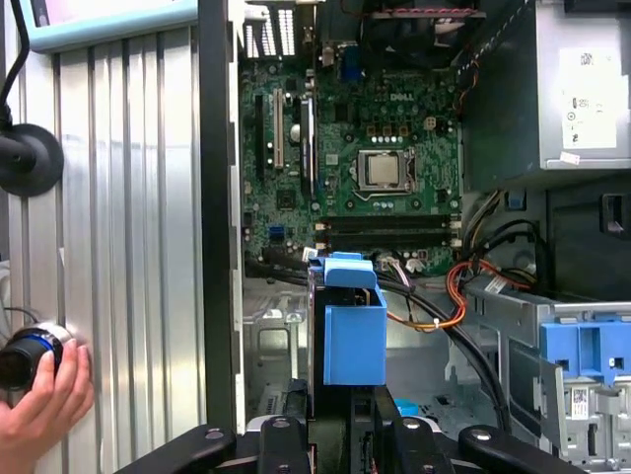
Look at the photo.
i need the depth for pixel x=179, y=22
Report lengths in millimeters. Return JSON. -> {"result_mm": 421}
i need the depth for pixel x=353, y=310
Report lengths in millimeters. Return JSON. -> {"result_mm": 121}
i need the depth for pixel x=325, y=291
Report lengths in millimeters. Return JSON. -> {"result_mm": 128}
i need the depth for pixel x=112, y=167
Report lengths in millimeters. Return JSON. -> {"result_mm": 448}
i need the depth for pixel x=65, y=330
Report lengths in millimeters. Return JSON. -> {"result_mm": 441}
